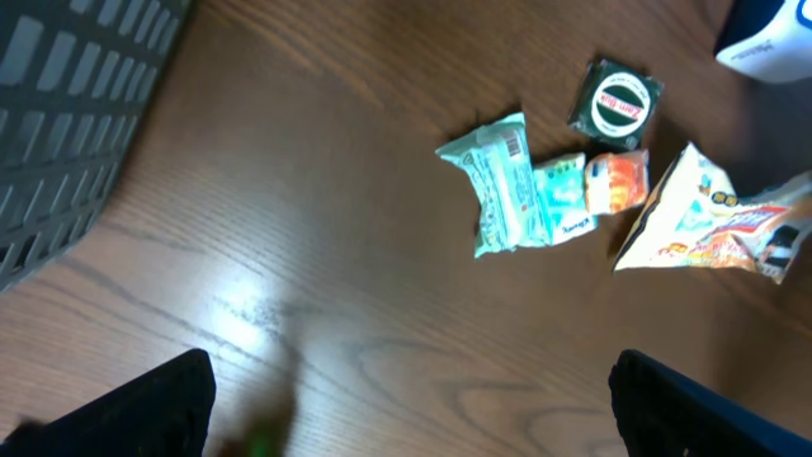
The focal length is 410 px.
The side offset from the fingertips to the grey slotted basket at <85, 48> works out to 159 mm left.
To line up on the grey slotted basket, the camera view shows the gripper should go up.
To line the gripper up with the snack bag at <615, 172>, it needs to move 180 mm right.
Depth-wise, along the approach, the teal packet at <489, 152> lies in front of the fingers by 267 mm.
The sideways correction needed to align the end effector with the teal packet at <489, 152> is 67 mm right.
The gripper's remaining advance to be level with the grey slotted basket is 148 mm.
Counting only the direction the gripper points, the snack bag at <615, 172> is ahead of the jaw tips by 271 mm.
